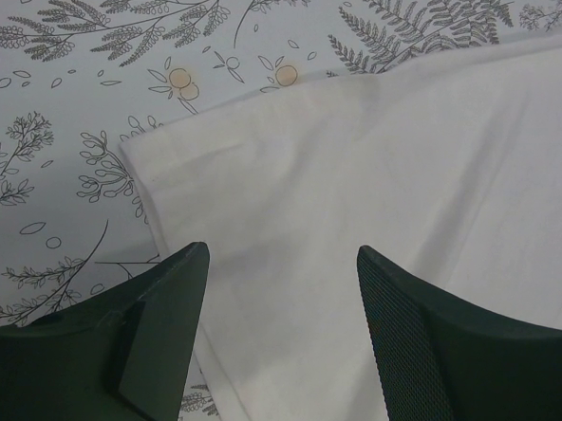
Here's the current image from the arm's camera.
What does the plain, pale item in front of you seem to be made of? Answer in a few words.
Soft fabric

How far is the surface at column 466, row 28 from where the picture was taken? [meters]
Close to 0.238 metres.

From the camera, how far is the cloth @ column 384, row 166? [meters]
It's about 0.226 metres away.

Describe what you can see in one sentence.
A plain pale cloth lies on a white surface printed with leaves and berries, with my two dark gripper fingers at the bottom of the view.

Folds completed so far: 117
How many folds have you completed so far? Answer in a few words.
117 folds

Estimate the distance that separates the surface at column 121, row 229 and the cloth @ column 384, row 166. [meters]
My estimate is 0.153 metres.

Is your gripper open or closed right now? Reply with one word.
Open

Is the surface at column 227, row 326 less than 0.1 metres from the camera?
no

